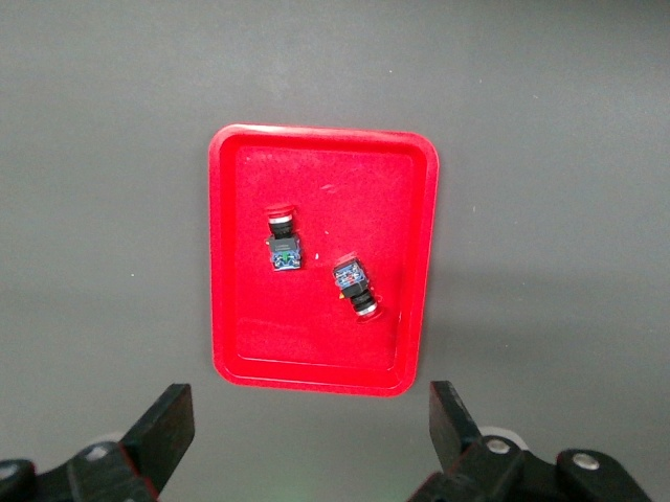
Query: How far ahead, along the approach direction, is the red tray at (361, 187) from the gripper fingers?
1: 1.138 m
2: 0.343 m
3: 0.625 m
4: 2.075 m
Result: 2
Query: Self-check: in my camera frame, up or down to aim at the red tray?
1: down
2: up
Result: 2
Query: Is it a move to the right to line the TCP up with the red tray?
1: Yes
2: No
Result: 1
